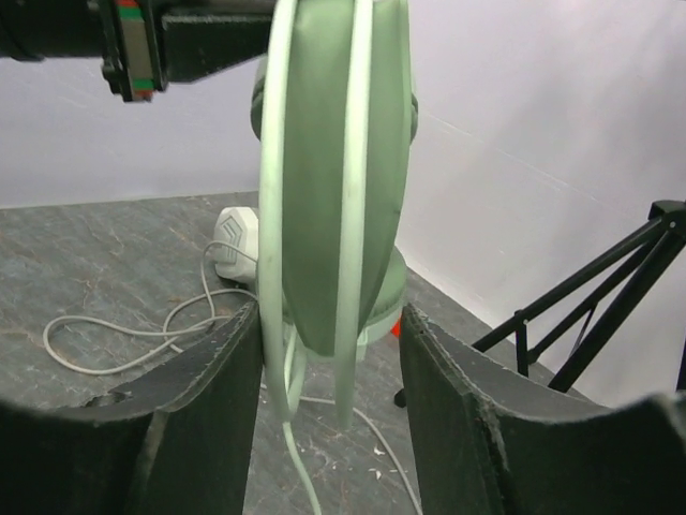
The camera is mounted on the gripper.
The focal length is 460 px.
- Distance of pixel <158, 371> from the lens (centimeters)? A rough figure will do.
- approx. 9 cm
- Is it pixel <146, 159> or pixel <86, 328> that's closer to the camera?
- pixel <86, 328>
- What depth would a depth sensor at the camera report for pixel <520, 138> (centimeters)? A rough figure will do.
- approx. 69 cm
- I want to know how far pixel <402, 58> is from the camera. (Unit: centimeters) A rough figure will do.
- approx. 15 cm
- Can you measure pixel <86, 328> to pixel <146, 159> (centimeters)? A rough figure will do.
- approx. 39 cm
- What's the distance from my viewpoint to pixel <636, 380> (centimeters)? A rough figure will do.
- approx. 63 cm
